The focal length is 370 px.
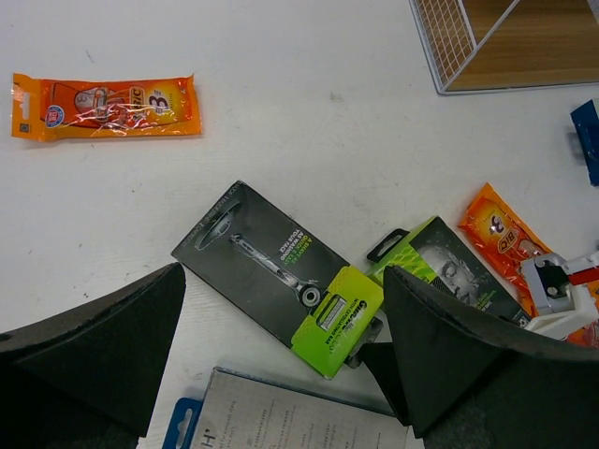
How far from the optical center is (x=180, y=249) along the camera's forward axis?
0.331m

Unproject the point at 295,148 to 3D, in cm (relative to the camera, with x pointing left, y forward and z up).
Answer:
(0.3, 43.5, 9.5)

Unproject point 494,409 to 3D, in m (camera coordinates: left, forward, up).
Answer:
(-0.036, 0.067, -0.033)

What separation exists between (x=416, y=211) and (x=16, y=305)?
1.409 feet

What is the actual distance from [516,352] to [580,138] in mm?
575

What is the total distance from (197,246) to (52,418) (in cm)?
26.7

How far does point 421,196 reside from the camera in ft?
1.456

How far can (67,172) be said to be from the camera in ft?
1.268

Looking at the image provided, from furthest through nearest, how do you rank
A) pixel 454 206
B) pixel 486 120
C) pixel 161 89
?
pixel 486 120 > pixel 454 206 > pixel 161 89

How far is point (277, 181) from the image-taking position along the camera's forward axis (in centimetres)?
42.1

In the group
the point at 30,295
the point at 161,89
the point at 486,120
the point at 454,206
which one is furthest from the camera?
the point at 486,120

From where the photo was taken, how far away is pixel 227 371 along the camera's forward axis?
33.3cm

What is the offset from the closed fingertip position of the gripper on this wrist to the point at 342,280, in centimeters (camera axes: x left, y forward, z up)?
(-4.7, 19.7, -3.1)

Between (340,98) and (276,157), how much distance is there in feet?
0.388

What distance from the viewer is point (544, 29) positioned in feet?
1.747

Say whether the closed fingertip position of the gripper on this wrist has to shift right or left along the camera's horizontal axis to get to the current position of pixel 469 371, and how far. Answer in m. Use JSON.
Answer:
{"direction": "right", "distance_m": 0.041}

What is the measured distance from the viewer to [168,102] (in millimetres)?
404

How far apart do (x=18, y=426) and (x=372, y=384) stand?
0.360m

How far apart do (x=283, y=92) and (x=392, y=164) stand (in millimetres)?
161

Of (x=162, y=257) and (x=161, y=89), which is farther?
(x=161, y=89)

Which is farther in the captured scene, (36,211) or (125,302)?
(36,211)

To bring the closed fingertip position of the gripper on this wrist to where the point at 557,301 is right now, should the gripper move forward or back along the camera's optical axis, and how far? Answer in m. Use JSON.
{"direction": "forward", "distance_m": 0.084}

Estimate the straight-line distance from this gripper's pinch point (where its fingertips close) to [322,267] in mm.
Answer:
200

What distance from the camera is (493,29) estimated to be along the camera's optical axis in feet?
1.249

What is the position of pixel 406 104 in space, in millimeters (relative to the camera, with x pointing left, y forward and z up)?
(-142, 477, 162)

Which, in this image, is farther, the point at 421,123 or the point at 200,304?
the point at 421,123

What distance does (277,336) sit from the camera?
32.3 centimetres
